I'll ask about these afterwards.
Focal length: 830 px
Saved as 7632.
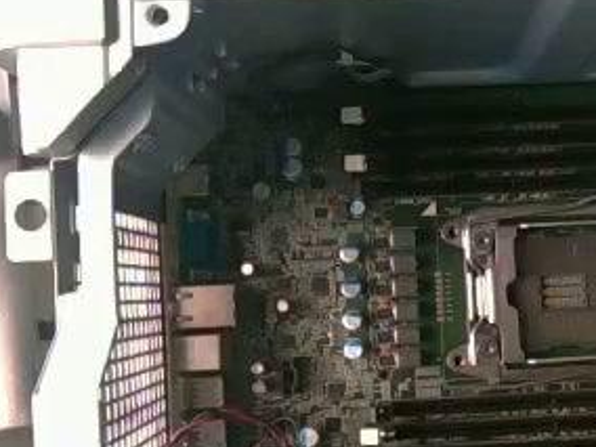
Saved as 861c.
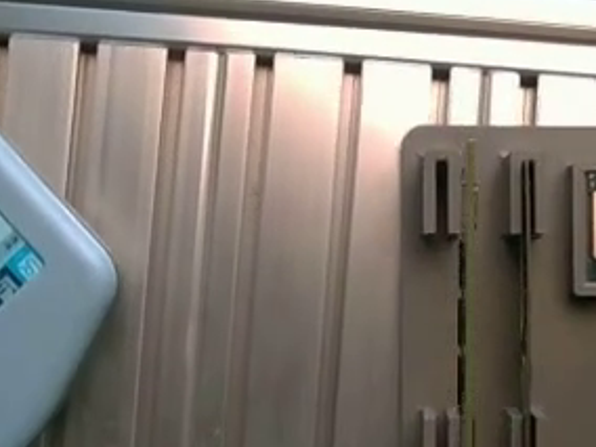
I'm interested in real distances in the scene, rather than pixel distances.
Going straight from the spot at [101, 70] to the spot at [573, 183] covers 21.6 centimeters.
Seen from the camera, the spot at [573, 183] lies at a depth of 34.1 centimeters.
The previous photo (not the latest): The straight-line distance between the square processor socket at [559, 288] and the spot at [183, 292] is 15.7 centimeters.
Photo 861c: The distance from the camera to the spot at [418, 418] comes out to 35.4 centimeters.
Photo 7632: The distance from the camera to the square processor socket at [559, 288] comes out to 34.6 centimeters.
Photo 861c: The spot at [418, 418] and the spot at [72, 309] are 15.0 centimeters apart.
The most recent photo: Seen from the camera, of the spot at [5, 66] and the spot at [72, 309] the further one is the spot at [5, 66].
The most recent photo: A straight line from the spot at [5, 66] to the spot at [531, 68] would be 23.9 centimeters long.
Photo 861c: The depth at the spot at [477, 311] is 35.1 centimeters.
